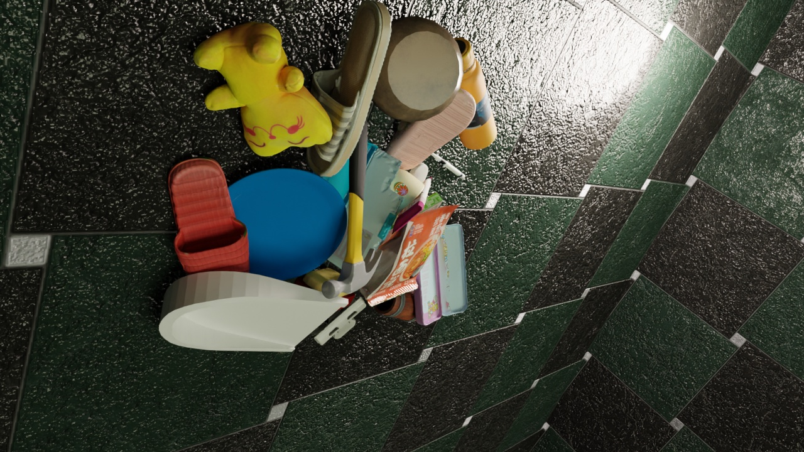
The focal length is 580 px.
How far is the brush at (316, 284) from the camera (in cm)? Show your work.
Opposite edges: (296, 278), (350, 302)
True size parallel to the image plane ~ 10.8 cm
Apparent size = sqrt((350 - 296)**2 + (302 - 278)**2) = 59 px
Depth = focal length * true size / apparent size = 580 * 10.8 / 59 = 106.2 cm
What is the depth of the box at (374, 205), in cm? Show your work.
Opposite edges: (369, 143), (374, 248)
True size parallel to the image plane ~ 18.4 cm
Apparent size = sqrt((374 - 369)**2 + (248 - 143)**2) = 105 px
Depth = focal length * true size / apparent size = 580 * 18.4 / 105 = 101.6 cm
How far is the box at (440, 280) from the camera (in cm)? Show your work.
Opposite edges: (446, 225), (451, 315)
True size parallel to the image plane ~ 20.5 cm
Apparent size = sqrt((451 - 446)**2 + (315 - 225)**2) = 90 px
Depth = focal length * true size / apparent size = 580 * 20.5 / 90 = 132.1 cm
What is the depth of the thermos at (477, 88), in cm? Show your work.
Opposite edges: (468, 40), (471, 149)
True size parallel to the image plane ~ 20.5 cm
Apparent size = sqrt((471 - 468)**2 + (149 - 40)**2) = 109 px
Depth = focal length * true size / apparent size = 580 * 20.5 / 109 = 109.1 cm
